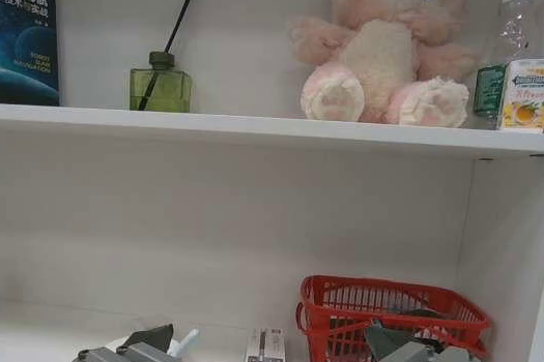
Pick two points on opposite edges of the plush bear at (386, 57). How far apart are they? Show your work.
True size ~ 23.1 cm
Endpoints: (297, 57), (475, 57)
Size in pixels = 475 - 297 = 178 px
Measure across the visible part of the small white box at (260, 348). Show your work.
True size ~ 5.6 cm
Endpoints: (247, 348), (284, 348)
Size in pixels = 284 - 247 = 37 px
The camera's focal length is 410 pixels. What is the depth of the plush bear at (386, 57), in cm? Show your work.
Distance from the camera = focal length * true size / size in pixels = 410 * 23.1 / 178 = 53.2 cm
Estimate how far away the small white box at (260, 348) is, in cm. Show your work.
Distance from the camera = focal length * true size / size in pixels = 410 * 5.6 / 37 = 62.1 cm
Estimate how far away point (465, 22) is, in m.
0.605
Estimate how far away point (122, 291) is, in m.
0.758
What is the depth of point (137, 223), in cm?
73.3
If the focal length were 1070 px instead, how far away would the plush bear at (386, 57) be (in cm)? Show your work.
Distance from the camera = focal length * true size / size in pixels = 1070 * 23.1 / 178 = 138.9 cm
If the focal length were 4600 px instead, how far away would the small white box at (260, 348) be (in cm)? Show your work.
Distance from the camera = focal length * true size / size in pixels = 4600 * 5.6 / 37 = 696.2 cm
